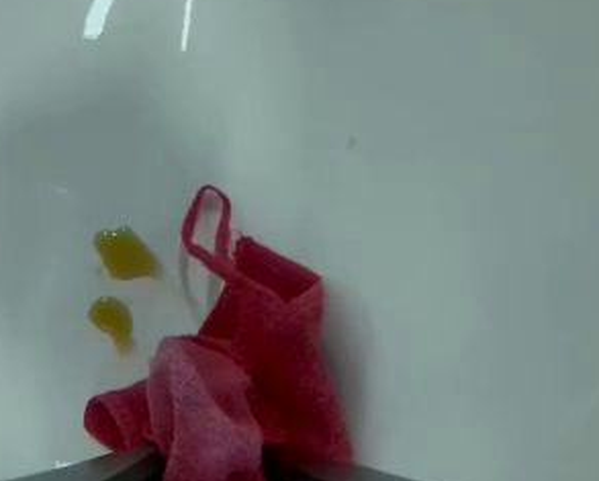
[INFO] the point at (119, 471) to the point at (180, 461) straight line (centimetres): 1.8
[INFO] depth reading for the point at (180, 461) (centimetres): 6.9
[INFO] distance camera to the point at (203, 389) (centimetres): 8.4
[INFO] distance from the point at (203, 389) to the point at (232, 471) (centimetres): 2.6
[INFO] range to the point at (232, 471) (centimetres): 7.0
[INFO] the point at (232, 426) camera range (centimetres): 7.8
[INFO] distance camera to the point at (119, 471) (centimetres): 6.1
